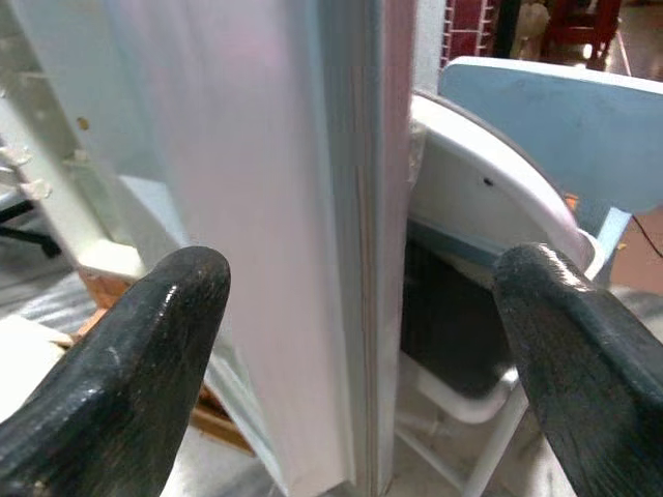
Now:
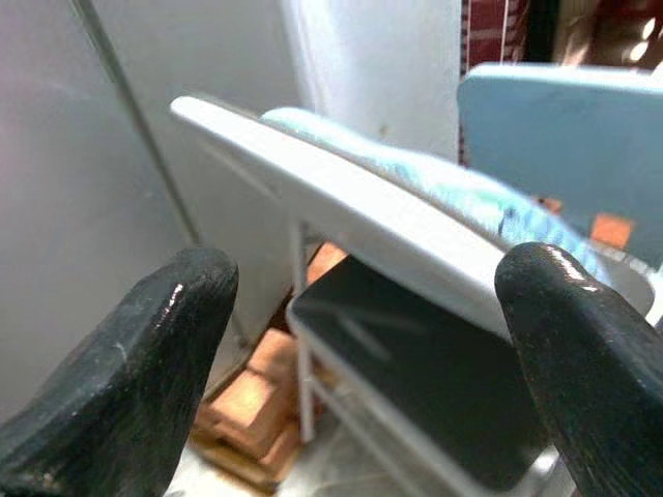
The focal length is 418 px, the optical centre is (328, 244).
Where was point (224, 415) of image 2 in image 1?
hidden
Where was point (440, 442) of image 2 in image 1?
[428, 364]
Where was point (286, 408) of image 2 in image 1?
hidden
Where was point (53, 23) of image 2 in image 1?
out of view
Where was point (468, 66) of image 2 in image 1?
[447, 58]
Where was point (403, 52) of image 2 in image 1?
hidden
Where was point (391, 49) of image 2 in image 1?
hidden
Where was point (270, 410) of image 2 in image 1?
hidden
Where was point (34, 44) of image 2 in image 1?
out of view
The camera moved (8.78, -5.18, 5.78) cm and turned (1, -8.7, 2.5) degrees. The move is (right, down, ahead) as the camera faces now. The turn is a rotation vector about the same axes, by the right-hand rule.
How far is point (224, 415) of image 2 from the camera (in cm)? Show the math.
In image 1: hidden, so can't triangulate
Depth ≈ 76.9 cm
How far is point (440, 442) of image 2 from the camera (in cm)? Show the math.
In image 1: (428, 364)
Lens distortion: small
Corrected for the turn = (428, 364) rotated by (-1, 8.7, -2.5) degrees = (505, 372)
Disparity in y = 372 - 442 = -70 px
Pixels from centre = 372 - 244 = 128 px
Depth = (focal length · move down - pixels from centre · move ahead) / disparity = (418 · (-5.18) - 128 · 5.78) / (-70) = (-2165.24 - 739.84) / (-70) = -2905.08 / (-70) = 41.5 cm
